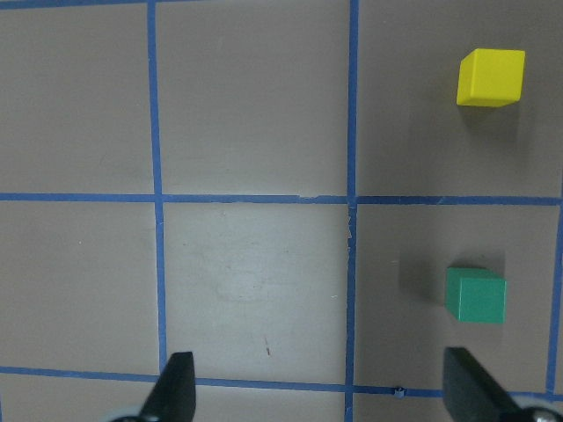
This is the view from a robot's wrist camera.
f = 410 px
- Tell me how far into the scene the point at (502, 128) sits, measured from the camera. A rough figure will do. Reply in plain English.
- The point at (502, 128) is at a depth of 47 centimeters.
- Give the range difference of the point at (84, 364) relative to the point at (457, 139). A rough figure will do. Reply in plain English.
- With the point at (457, 139) set to zero depth, the point at (84, 364) sits at 8 centimeters.
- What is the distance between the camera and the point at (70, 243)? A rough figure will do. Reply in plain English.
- Judging by eye, the point at (70, 243) is 53 centimeters from the camera.
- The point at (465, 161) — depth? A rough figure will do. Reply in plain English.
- The depth of the point at (465, 161) is 47 centimeters.
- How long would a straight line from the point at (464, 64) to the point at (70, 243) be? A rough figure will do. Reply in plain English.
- Taking depth into account, the point at (464, 64) and the point at (70, 243) are 53 centimeters apart.
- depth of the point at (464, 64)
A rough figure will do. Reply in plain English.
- The z-distance from the camera to the point at (464, 64) is 45 centimeters.
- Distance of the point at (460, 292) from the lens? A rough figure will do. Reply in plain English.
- Relative to the camera, the point at (460, 292) sits at a depth of 44 centimeters.
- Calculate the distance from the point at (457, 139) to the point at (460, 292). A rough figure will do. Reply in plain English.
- In the real scene, the point at (457, 139) and the point at (460, 292) are separated by 17 centimeters, point to point.
